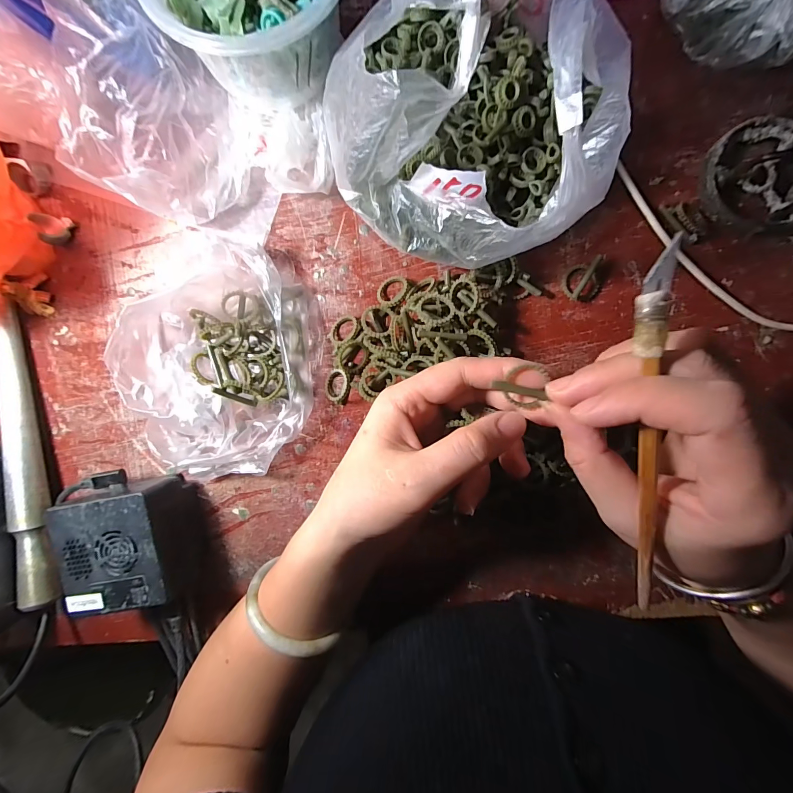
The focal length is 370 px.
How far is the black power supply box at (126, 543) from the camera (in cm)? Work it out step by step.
Edges: (46, 531), (208, 531)
Actual span across the view ≈ 11.6 cm
Apparent span = 208 - 46 = 162 px
Depth = focal length * actual span / apparent span = 370 * 11.6 / 162 = 26.5 cm
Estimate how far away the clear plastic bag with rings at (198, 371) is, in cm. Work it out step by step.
Edges: (207, 235), (207, 482)
Actual span across the view ≈ 17.0 cm
Apparent span = 482 - 235 = 247 px
Depth = focal length * actual span / apparent span = 370 * 17.0 / 247 = 25.5 cm
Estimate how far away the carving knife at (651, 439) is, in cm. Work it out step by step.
Edges: (670, 241), (639, 607)
Actual span across the view ≈ 14.6 cm
Apparent span = sqrt((670 - 639)^2 + (607 - 241)^2) = 367 px
Depth = focal length * actual span / apparent span = 370 * 14.6 / 367 = 14.7 cm
